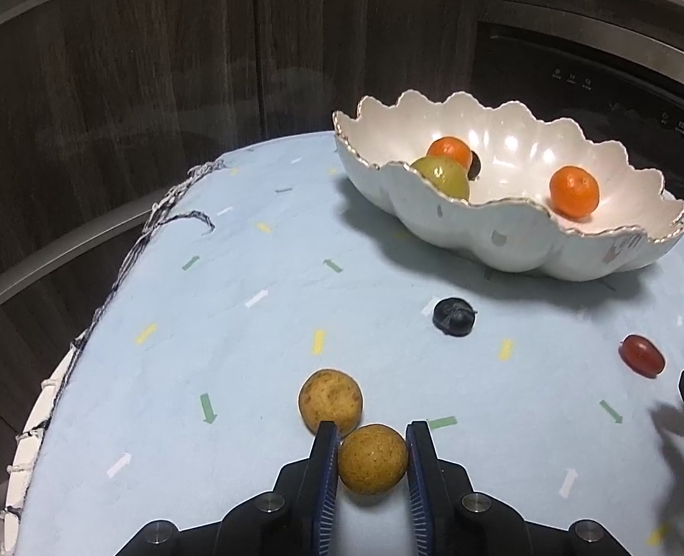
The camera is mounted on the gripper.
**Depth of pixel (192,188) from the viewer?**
about 320 millimetres

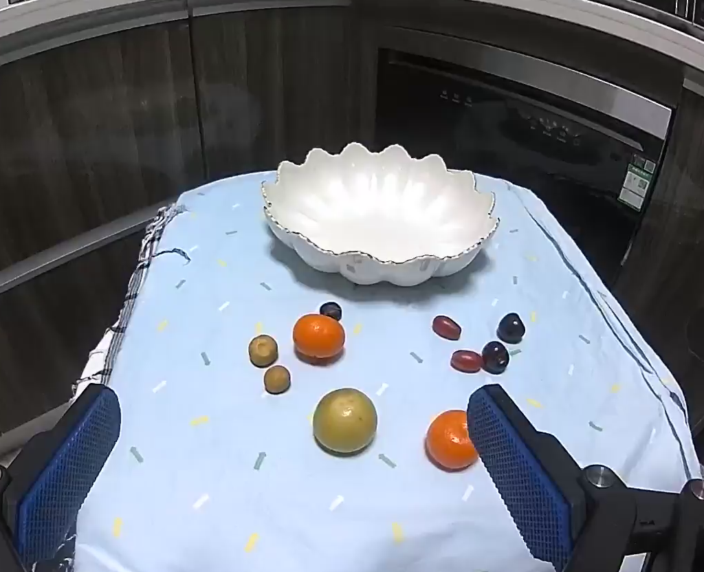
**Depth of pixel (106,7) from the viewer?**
about 419 millimetres

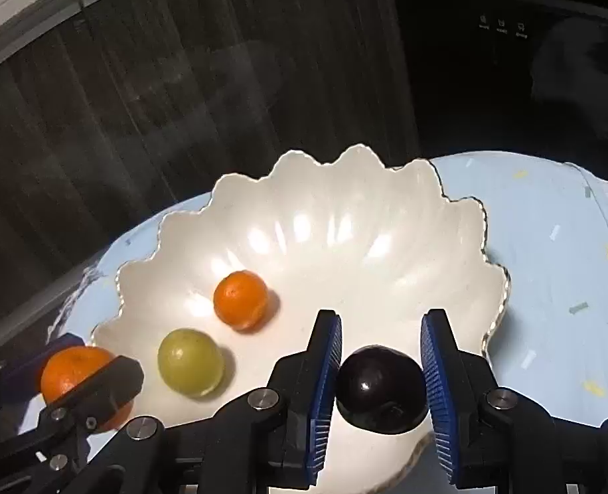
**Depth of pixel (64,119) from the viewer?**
about 445 millimetres

